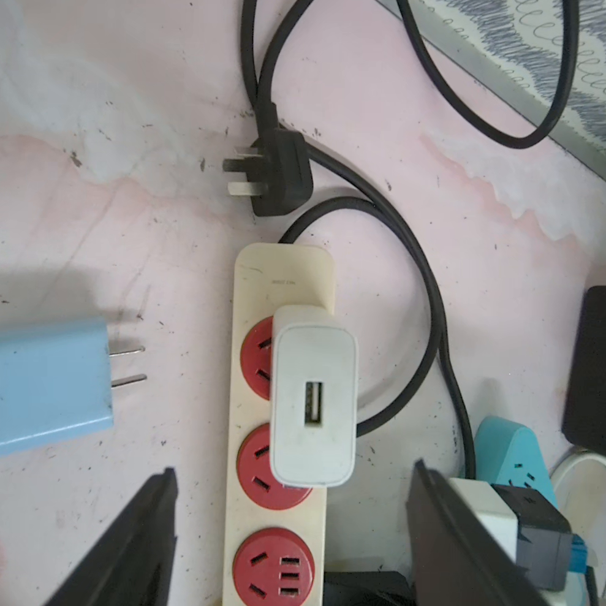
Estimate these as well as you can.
Project the fingertip-to-black plug seen at [276, 170] vector onto the approach axis: how long is it (inches)? Spell it out. Five inches
Are you pointing at the black plug seen at [276, 170] closely enough that the miss is under 0.66 inches? (Y/N) N
